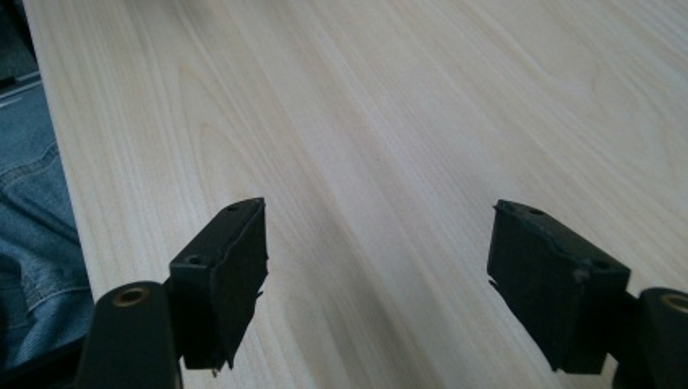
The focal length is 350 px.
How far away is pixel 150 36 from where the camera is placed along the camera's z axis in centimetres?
19.2

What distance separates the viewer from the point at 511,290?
8.7 centimetres

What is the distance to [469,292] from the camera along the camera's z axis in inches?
5.25

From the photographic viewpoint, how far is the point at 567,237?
74mm

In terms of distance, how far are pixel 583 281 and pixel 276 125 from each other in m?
0.136

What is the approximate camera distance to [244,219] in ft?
0.280

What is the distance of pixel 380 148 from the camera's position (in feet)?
0.524

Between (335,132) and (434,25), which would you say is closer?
(335,132)

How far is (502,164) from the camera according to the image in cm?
15.4

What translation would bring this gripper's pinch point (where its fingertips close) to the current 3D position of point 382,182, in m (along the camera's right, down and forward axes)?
(0.008, -0.012, 0.041)

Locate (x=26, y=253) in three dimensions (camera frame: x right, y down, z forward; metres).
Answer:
(-0.207, 0.039, 0.229)

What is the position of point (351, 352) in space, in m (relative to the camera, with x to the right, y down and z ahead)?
(0.003, 0.057, 0.127)

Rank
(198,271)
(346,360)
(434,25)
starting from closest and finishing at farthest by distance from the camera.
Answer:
(198,271), (346,360), (434,25)

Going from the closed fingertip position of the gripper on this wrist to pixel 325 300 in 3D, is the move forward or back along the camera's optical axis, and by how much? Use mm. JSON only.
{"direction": "forward", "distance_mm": 22}

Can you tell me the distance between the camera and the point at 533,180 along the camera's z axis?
15.0 cm

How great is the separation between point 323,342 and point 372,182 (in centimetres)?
6.7

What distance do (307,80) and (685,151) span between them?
172 mm

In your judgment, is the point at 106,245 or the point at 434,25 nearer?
the point at 106,245

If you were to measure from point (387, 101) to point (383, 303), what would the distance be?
0.307 feet

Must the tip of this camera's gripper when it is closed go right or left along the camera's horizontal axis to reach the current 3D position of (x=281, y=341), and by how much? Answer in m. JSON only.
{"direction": "left", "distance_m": 0.032}

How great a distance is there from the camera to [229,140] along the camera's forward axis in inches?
6.47

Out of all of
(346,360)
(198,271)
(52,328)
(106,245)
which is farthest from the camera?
(52,328)

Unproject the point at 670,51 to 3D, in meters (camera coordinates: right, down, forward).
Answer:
(0.162, -0.071, 0.174)

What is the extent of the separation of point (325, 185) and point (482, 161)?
0.229ft

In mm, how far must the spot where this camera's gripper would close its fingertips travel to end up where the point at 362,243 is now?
33
